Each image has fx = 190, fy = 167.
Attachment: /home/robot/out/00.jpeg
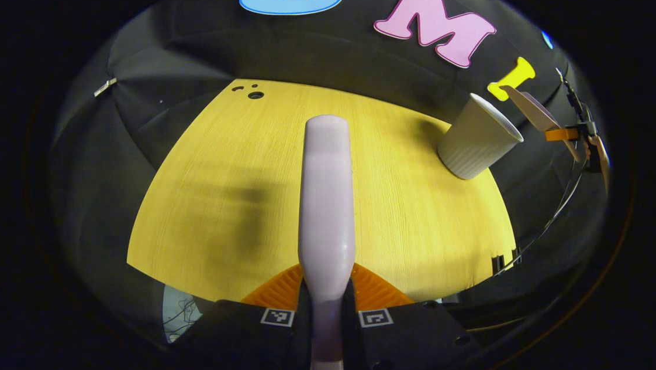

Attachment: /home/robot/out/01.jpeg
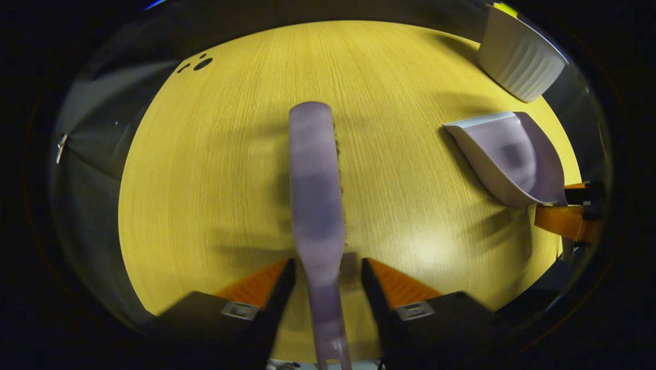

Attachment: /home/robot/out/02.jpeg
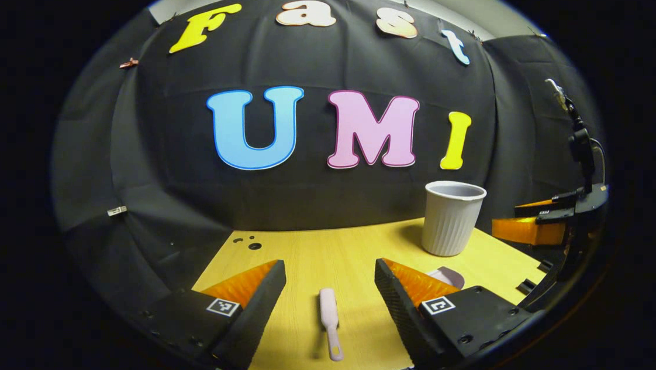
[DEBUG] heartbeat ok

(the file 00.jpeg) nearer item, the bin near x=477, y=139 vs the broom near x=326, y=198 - The broom.
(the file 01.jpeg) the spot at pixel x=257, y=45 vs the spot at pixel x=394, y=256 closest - The spot at pixel x=394, y=256.
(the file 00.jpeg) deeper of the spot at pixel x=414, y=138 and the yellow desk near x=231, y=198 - The spot at pixel x=414, y=138.
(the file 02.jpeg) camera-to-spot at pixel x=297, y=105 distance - 535mm.
